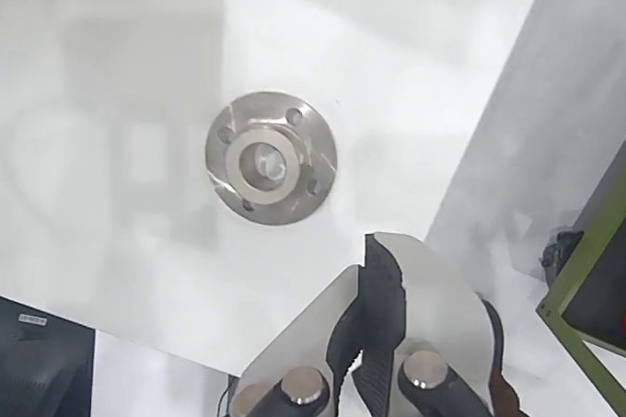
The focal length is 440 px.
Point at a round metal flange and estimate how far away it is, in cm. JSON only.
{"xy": [269, 148], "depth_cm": 17.8}
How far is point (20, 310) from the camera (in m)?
0.643
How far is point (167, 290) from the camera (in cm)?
21.6
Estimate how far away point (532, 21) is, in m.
0.696
